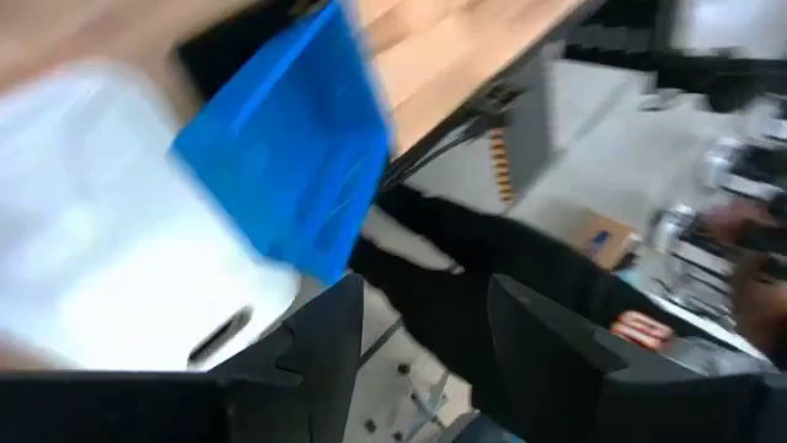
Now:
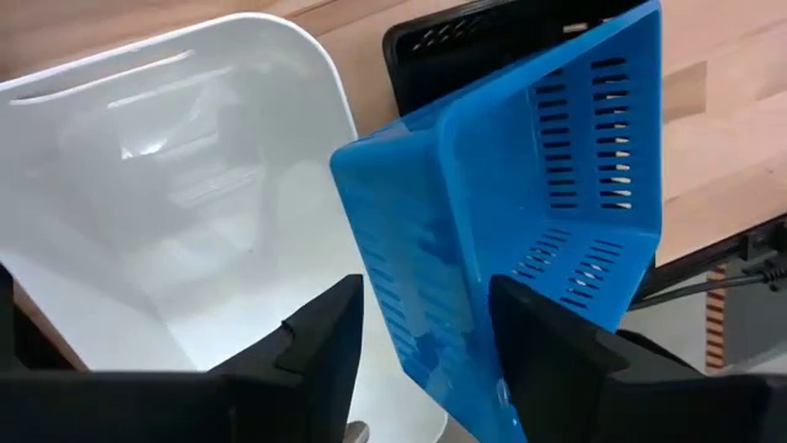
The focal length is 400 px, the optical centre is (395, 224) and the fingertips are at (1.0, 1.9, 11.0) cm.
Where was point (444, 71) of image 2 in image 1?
[227, 56]
